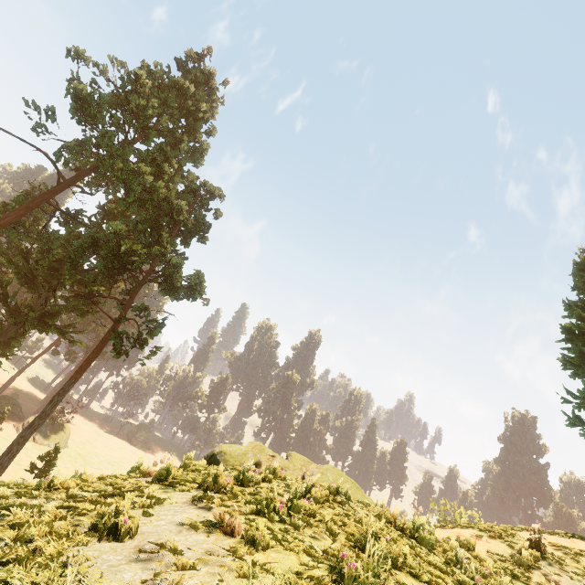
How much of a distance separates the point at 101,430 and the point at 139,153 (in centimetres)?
7302

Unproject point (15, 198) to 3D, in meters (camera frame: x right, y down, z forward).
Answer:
(-24.30, -8.21, 25.62)

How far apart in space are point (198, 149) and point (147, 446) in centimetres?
7585

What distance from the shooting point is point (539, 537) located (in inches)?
380

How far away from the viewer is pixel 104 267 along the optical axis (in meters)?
23.5

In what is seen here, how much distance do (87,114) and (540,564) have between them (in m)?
35.8

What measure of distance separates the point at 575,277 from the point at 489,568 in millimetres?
18453

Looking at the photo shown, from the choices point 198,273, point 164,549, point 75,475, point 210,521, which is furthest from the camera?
point 198,273

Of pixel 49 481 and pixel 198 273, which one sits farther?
pixel 198 273

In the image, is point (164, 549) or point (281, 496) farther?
point (281, 496)

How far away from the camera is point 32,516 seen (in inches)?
160

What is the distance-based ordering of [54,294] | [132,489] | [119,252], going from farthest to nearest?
[54,294]
[119,252]
[132,489]

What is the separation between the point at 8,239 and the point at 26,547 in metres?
42.4

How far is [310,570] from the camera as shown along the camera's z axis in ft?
11.3

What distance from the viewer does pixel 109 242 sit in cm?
2195

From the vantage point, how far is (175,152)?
30531 millimetres

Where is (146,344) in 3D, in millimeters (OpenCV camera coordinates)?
(-11114, 3937, 22297)

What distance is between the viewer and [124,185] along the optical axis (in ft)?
85.7

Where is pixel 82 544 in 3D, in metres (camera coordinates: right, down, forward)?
(-2.31, 2.78, 3.23)

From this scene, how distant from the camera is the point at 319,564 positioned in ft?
12.1

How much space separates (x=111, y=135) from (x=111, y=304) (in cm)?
4345

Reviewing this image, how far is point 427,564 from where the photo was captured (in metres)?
5.24

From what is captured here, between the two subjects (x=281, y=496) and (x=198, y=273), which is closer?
(x=281, y=496)
